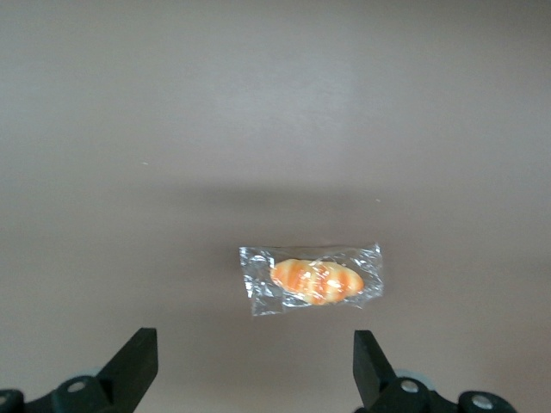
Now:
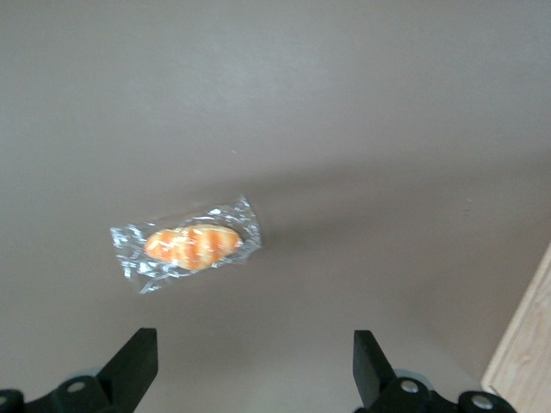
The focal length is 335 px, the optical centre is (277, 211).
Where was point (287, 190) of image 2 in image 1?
[418, 246]
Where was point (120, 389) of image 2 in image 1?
on the gripper
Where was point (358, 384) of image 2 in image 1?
on the gripper
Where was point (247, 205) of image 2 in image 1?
[378, 252]
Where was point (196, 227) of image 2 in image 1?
[327, 265]
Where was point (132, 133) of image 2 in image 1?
[289, 164]
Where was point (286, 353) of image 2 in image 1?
hidden
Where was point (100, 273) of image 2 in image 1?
[218, 287]
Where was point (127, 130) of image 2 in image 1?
[286, 160]
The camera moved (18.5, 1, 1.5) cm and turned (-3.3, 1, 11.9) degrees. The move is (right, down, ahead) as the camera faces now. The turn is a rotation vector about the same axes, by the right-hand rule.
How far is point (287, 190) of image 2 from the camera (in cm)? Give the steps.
Same point in image 1: (418, 246)
Lens distortion: small
Without the rotation = (418, 246) rotated by (3.3, -1, -11.9) degrees = (413, 198)
Disparity in x = 413 - 287 = 126 px
Pixels from centre = 413 - 277 = 136 px
Depth = (focal length · move right - pixels from centre · move ahead) / disparity = (335 · 18.5 - 136 · 1.5) / 126 = (6197.5 - 204) / 126 = 5993.5 / 126 = 47.6 cm
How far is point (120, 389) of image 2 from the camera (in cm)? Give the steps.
Same point in image 1: it moves with the camera, so can't triangulate
Estimated depth ≈ 11.4 cm
